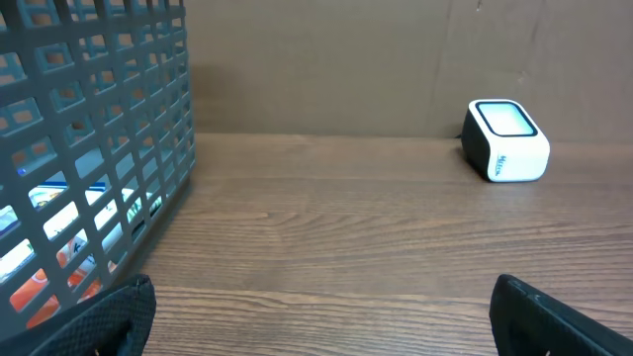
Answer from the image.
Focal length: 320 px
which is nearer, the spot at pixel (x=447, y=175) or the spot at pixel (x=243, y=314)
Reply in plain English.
Out of the spot at pixel (x=447, y=175) and the spot at pixel (x=243, y=314), closest to the camera is the spot at pixel (x=243, y=314).

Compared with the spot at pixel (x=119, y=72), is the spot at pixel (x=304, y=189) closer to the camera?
no

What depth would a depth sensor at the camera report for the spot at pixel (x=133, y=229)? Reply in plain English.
The z-distance from the camera to the spot at pixel (x=133, y=229) is 287 millimeters.

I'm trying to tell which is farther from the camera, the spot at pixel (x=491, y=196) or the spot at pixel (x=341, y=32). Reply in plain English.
Of the spot at pixel (x=491, y=196) and the spot at pixel (x=341, y=32), the one farther from the camera is the spot at pixel (x=341, y=32).

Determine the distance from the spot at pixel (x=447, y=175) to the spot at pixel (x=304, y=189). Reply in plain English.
The distance separating the spot at pixel (x=447, y=175) and the spot at pixel (x=304, y=189) is roughly 222 millimeters.

